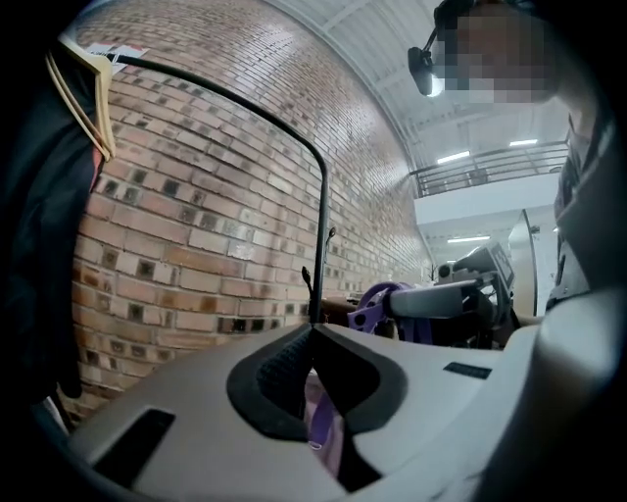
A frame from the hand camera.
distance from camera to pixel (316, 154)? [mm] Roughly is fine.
437 mm
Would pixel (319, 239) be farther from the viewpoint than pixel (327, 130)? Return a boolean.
False
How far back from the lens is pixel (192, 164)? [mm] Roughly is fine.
356 mm
